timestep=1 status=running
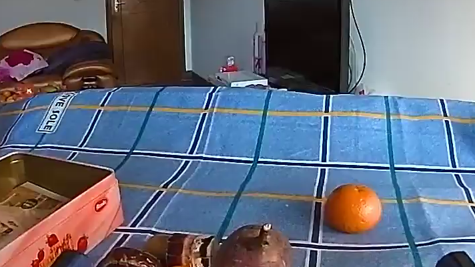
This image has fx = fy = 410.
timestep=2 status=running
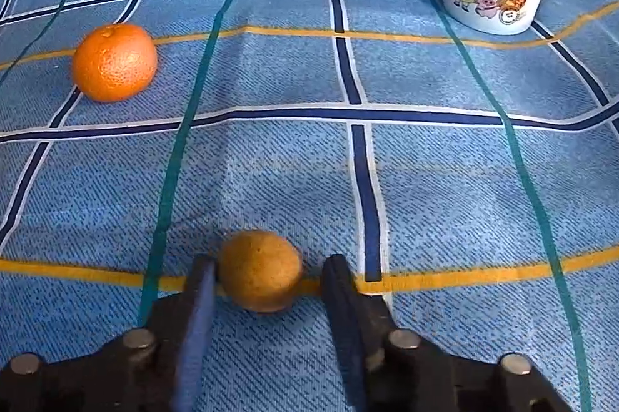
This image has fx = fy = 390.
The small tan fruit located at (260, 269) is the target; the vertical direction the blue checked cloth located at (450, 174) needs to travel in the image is down.
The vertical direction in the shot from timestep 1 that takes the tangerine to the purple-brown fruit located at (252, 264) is down.
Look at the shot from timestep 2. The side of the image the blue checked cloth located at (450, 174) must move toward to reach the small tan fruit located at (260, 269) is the left.
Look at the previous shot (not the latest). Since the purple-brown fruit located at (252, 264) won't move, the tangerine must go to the left in the image to meet it.
